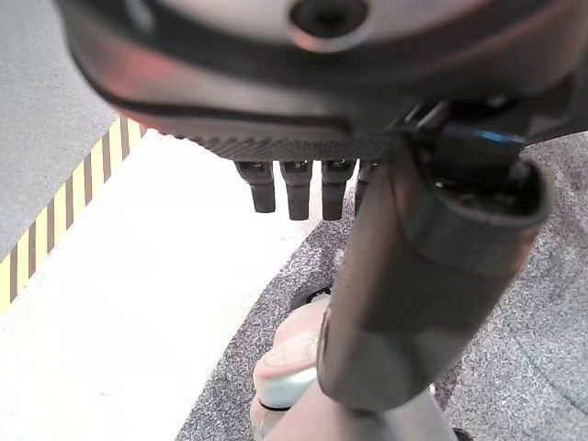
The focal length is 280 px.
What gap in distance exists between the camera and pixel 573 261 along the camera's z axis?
48.4cm

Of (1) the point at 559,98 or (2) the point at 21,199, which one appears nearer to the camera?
(1) the point at 559,98

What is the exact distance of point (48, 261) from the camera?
1.851ft

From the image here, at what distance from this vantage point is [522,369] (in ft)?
1.511

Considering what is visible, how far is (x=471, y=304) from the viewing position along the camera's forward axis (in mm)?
61

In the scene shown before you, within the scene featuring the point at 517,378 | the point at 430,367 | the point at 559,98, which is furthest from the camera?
the point at 517,378

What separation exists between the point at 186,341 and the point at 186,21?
0.560 metres

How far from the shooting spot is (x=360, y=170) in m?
0.141

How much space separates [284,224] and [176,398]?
14.16 inches

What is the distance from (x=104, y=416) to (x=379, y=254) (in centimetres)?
66.0

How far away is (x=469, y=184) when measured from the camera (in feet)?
0.182

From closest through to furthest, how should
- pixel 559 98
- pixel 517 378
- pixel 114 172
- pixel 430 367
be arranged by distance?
pixel 559 98
pixel 430 367
pixel 517 378
pixel 114 172

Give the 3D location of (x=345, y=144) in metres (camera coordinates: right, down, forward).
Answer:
(0.009, -0.020, 0.066)

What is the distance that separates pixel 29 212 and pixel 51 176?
0.088 metres

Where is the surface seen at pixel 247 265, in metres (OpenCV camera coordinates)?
(-0.111, 0.063, 0.527)

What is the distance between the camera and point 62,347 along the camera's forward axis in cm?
52.6

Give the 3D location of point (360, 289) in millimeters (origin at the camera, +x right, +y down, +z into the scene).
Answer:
(13, 14, 68)

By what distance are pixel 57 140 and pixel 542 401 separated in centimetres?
107.1

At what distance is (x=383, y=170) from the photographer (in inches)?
2.43

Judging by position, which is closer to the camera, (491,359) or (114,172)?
(491,359)

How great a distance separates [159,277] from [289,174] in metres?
0.495

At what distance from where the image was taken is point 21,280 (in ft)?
1.855

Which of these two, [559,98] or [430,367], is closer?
[559,98]
